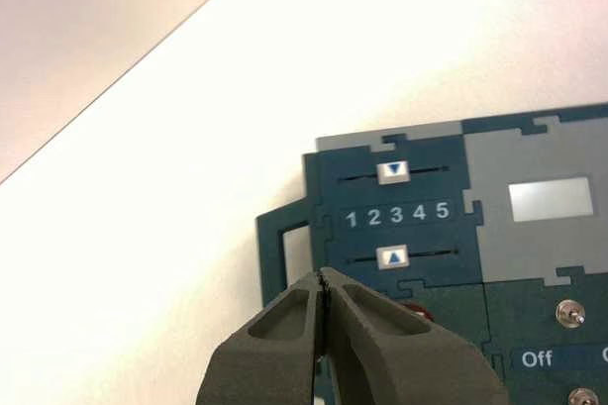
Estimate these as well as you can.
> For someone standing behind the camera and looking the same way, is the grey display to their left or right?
Right.
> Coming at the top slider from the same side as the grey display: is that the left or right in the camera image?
Right.
